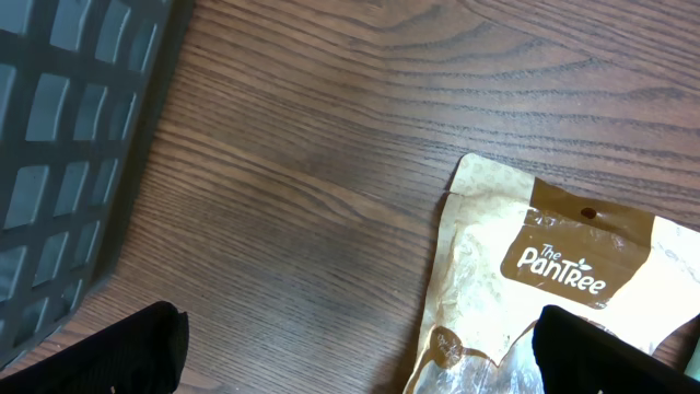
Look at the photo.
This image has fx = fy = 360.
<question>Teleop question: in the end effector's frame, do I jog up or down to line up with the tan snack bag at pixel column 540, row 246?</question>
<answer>down</answer>
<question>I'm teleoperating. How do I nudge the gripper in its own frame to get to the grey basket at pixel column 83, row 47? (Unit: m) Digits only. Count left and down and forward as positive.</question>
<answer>[0.108, -0.064, 0.084]</answer>
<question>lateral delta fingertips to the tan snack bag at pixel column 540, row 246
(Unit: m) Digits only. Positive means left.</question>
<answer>-0.110</answer>
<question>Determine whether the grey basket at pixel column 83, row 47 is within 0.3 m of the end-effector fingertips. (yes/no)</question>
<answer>Yes.</answer>
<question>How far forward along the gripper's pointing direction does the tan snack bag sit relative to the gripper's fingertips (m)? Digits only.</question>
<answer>0.101</answer>
